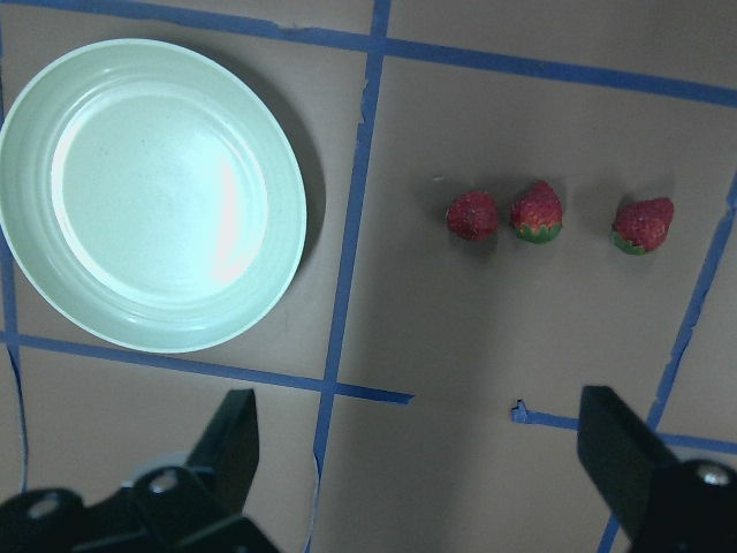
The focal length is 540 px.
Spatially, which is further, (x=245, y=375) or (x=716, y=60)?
(x=245, y=375)

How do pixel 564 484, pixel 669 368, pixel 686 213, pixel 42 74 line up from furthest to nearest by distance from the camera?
pixel 564 484
pixel 669 368
pixel 686 213
pixel 42 74

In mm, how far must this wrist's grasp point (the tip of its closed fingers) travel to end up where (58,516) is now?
95

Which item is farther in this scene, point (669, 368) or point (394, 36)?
point (669, 368)

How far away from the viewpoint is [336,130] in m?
0.338

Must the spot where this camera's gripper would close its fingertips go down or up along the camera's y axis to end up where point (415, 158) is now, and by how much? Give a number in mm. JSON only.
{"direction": "up", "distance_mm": 112}

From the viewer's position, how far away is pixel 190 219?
1.159ft

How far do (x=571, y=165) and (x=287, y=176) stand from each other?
17.8cm

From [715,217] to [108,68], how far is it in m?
0.387

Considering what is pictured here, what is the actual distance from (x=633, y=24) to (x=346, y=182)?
19.3cm

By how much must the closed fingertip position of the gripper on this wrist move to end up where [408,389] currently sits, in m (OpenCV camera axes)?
(0.011, 0.046, 0.236)

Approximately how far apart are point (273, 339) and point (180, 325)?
0.211 ft

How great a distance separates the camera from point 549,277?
1.191ft

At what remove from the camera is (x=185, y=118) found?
0.331m

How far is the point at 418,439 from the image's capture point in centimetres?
40.8

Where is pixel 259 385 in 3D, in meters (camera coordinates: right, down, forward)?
(-0.088, 0.082, 0.399)

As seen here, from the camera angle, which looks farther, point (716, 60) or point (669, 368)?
point (669, 368)

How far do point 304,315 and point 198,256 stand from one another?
0.268 ft

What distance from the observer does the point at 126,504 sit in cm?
9.5

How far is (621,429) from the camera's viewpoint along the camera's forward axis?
12.0cm

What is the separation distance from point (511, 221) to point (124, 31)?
263 millimetres

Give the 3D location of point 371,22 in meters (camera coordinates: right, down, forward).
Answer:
(-0.004, -0.148, 0.317)

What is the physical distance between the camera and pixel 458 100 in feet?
1.079

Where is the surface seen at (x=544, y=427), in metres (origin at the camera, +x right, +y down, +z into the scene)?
(0.124, 0.114, 0.401)

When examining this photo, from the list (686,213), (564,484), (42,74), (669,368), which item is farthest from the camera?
(564,484)

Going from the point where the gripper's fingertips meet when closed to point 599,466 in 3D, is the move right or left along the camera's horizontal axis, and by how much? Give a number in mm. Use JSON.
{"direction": "right", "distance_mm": 43}

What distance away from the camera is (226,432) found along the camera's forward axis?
4.70 inches
